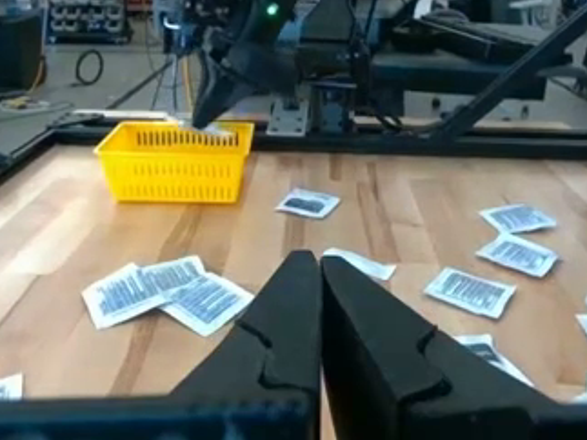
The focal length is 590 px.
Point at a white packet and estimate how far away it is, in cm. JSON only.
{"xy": [469, 291], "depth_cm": 43.8}
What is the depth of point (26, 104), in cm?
306.5
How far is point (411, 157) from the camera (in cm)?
68.9
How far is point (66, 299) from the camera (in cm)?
42.4
